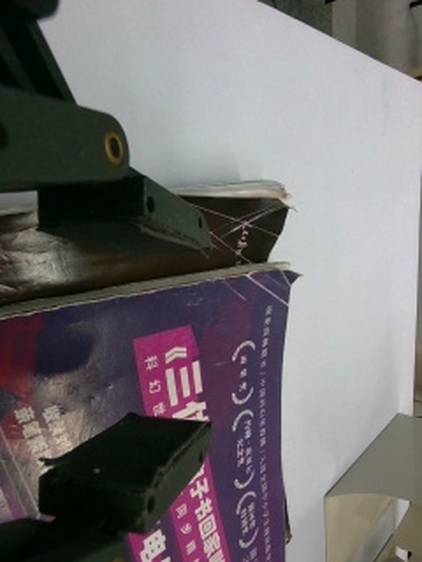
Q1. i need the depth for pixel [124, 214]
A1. 6.9 centimetres

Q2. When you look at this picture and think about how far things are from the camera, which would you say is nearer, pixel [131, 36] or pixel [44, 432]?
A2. pixel [44, 432]

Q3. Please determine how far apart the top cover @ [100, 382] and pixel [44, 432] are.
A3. 2.1 centimetres

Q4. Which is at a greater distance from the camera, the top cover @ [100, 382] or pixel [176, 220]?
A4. the top cover @ [100, 382]

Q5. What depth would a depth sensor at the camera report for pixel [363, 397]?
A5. 29.3 centimetres

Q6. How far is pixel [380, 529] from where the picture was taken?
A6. 34.5 centimetres

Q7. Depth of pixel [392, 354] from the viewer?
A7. 33.0 centimetres

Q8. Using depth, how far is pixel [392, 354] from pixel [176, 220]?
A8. 31.0 centimetres

